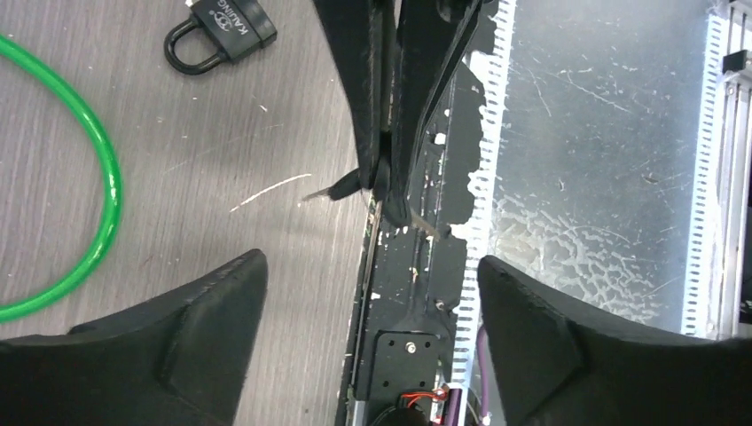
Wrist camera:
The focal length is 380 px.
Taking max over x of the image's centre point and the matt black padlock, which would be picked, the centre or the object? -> the centre
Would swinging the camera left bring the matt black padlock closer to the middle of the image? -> yes
